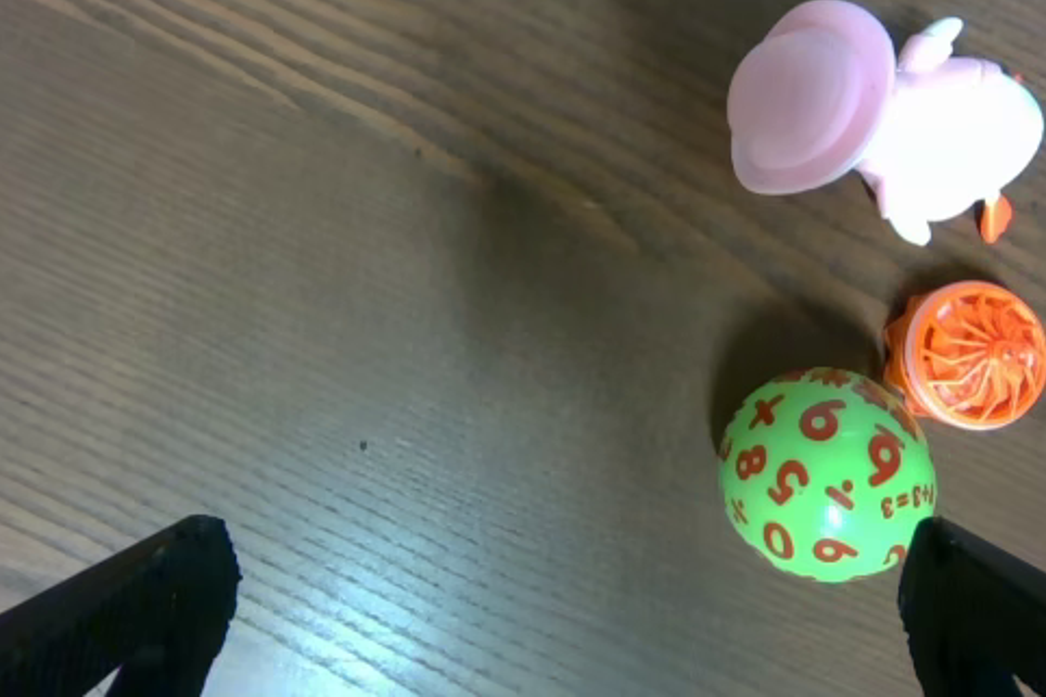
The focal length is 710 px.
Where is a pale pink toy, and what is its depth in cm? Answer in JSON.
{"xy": [925, 120], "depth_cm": 23.6}
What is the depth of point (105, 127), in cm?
25.3
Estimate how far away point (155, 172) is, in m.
0.253
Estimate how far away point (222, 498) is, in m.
0.245
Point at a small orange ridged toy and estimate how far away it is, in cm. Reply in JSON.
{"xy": [968, 339], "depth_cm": 24.4}
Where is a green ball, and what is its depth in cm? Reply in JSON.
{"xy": [827, 476], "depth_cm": 19.8}
